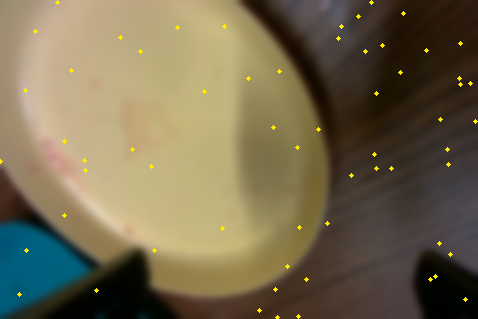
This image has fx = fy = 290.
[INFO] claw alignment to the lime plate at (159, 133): 6.5 cm left and 2.0 cm up
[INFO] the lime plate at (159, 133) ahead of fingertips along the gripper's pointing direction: 7.2 cm
